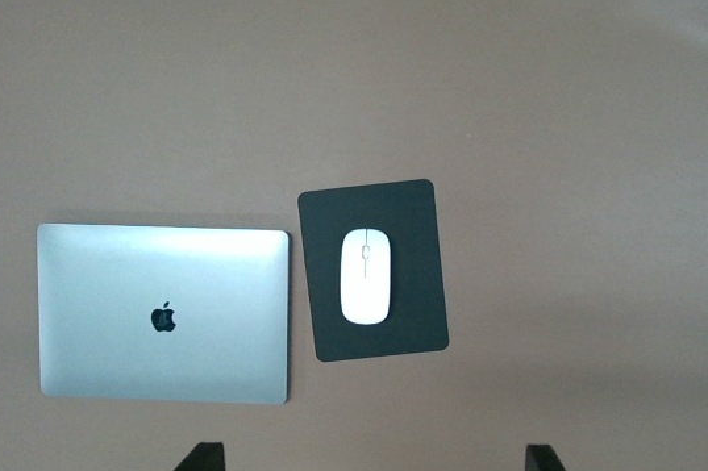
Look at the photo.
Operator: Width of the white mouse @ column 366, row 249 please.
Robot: About 58 mm
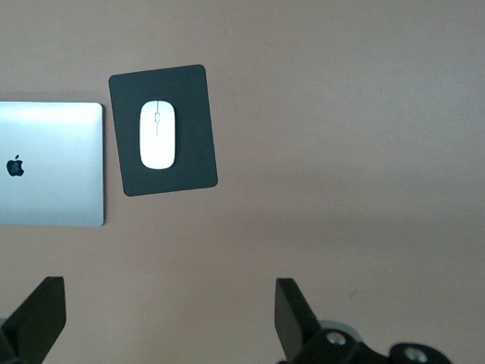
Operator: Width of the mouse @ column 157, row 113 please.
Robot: About 59 mm
